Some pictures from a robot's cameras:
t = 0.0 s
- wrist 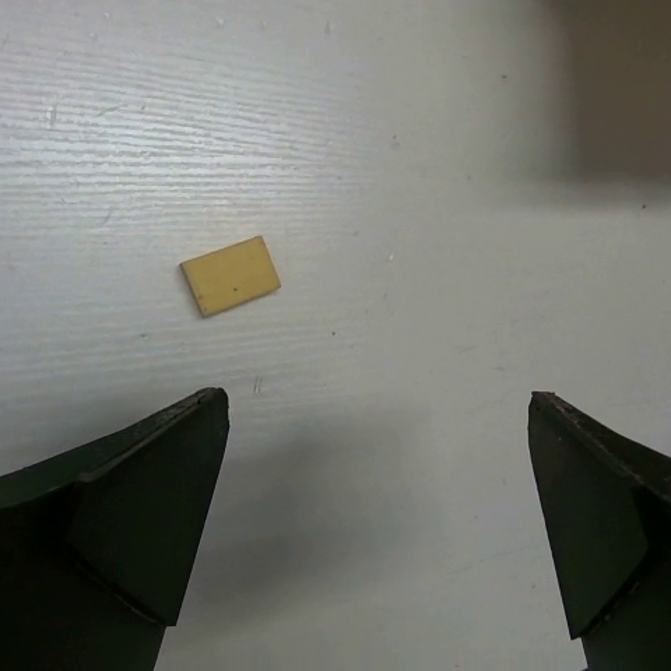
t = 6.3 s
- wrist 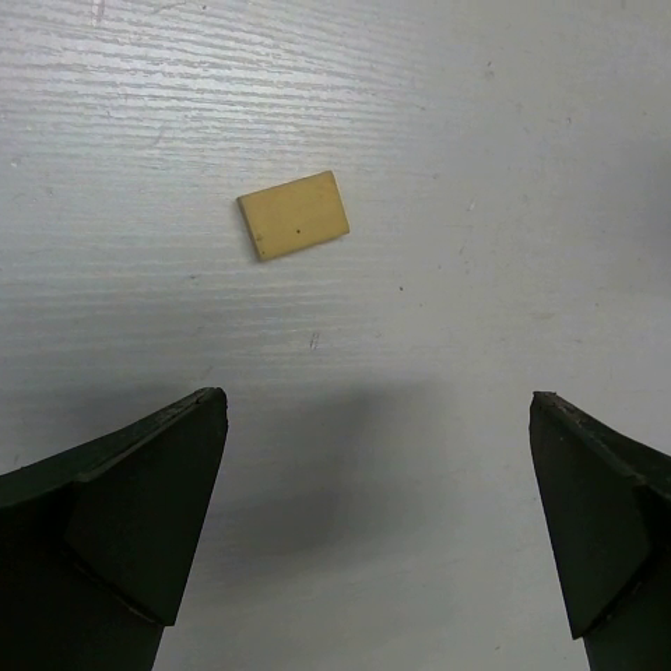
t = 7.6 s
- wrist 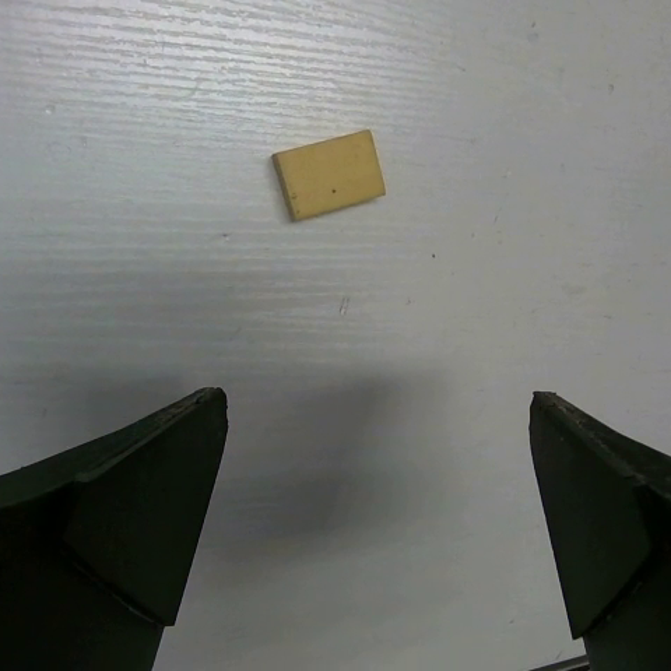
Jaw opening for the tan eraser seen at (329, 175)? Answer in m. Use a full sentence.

The width of the tan eraser seen at (329, 175) is 0.022 meters.

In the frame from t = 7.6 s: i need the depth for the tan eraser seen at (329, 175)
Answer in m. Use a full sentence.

The tan eraser seen at (329, 175) is at a depth of 0.181 meters.

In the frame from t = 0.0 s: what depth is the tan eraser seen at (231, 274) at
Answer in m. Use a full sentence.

The depth of the tan eraser seen at (231, 274) is 0.213 meters.

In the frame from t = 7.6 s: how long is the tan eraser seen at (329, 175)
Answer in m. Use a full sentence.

A ruler laid along the tan eraser seen at (329, 175) would read about 0.034 meters.

